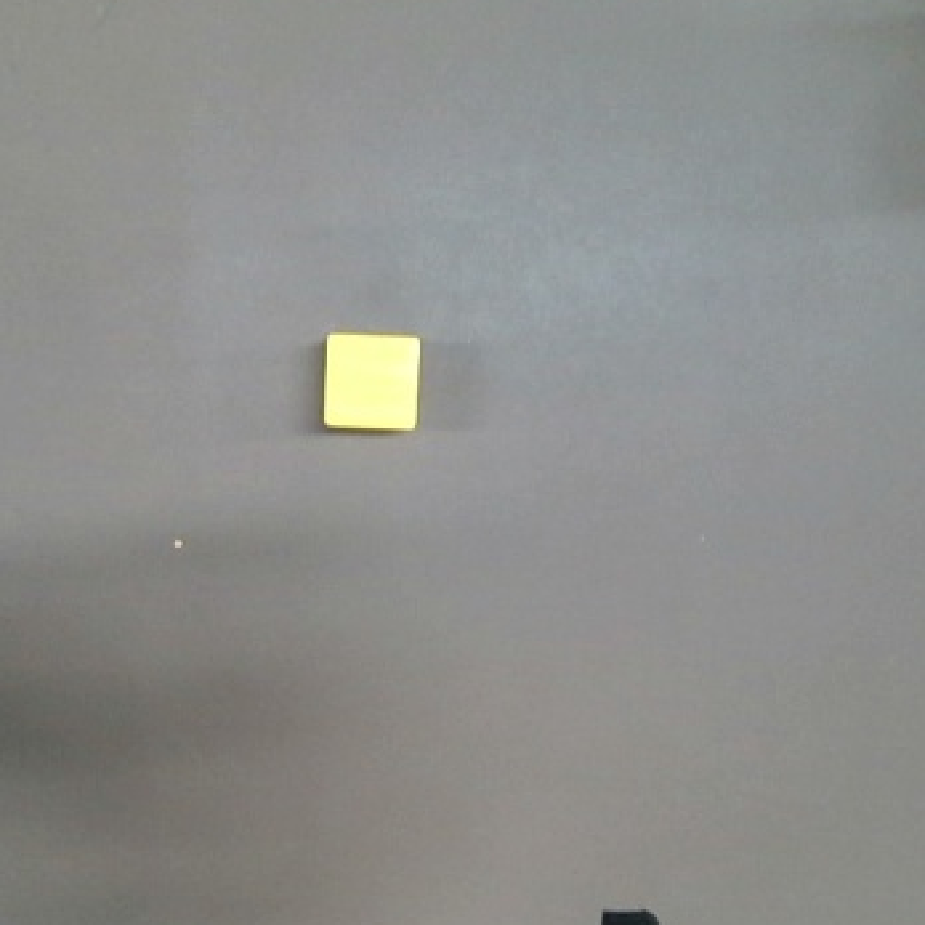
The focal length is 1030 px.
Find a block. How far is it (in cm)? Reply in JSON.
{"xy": [368, 381], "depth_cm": 55.1}
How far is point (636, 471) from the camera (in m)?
0.604
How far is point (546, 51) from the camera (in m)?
0.564
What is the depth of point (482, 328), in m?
0.591
